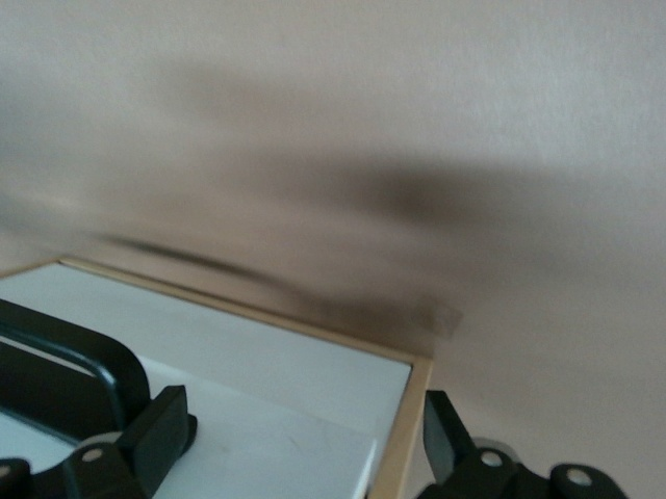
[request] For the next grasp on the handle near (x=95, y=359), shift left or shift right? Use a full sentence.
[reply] In the photo, the handle near (x=95, y=359) is found to the left of the gripper.
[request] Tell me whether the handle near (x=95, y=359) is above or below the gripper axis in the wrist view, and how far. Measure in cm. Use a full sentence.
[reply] Measured in the wrist cam image, the handle near (x=95, y=359)'s vertical distance from the end effector's aim line is 2.1 cm up.
